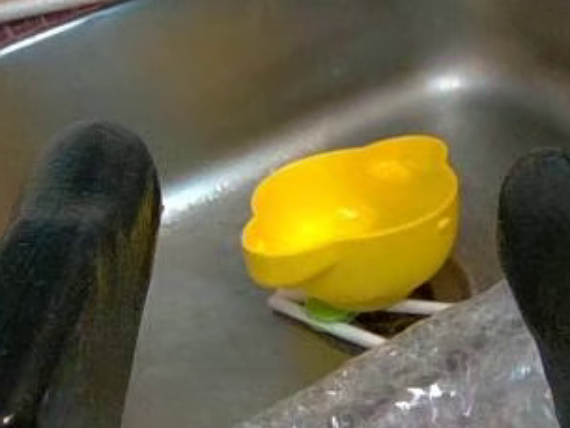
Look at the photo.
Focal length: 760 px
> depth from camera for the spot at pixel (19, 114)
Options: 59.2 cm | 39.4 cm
39.4 cm
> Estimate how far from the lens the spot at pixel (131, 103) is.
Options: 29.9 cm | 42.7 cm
42.7 cm
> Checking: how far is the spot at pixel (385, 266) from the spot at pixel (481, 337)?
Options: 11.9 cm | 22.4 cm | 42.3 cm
22.4 cm
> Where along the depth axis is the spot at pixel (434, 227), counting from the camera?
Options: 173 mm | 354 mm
354 mm
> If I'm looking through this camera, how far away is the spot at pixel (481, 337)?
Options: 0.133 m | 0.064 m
0.133 m
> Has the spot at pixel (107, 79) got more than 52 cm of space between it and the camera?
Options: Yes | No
No
